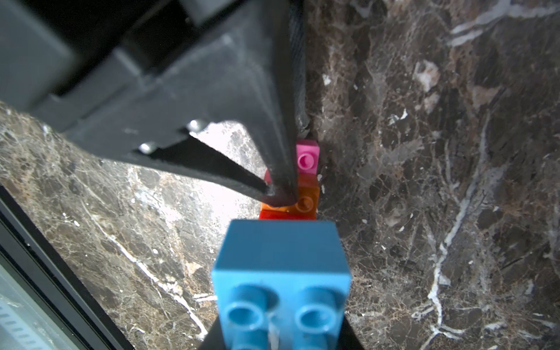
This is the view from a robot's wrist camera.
- What distance is point (201, 317) from the camera at (centimeters)?
- 20.7 centimeters
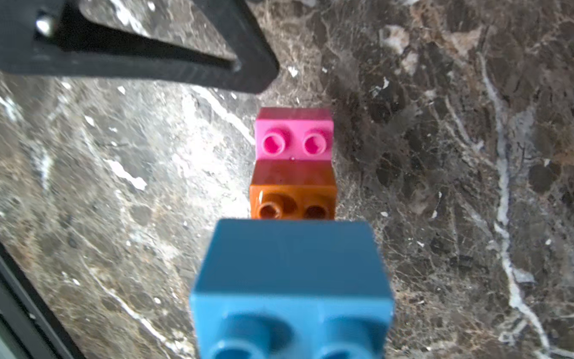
- What distance is point (46, 41) from the camera at (centimeters)?
- 7.3 centimeters
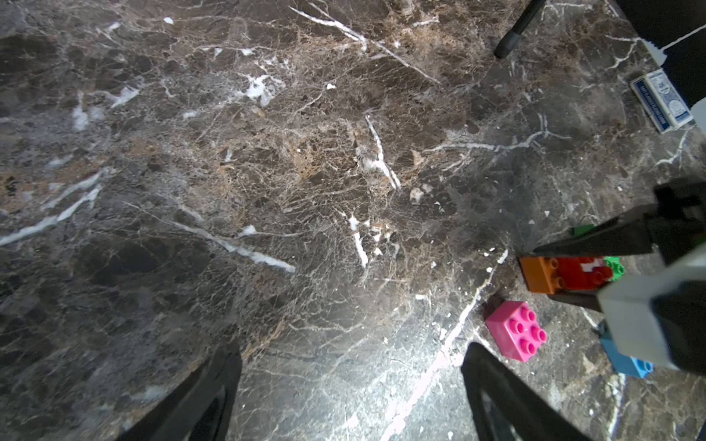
- What distance is point (223, 282) from the camera at (centimeters)?
- 16.3 centimeters
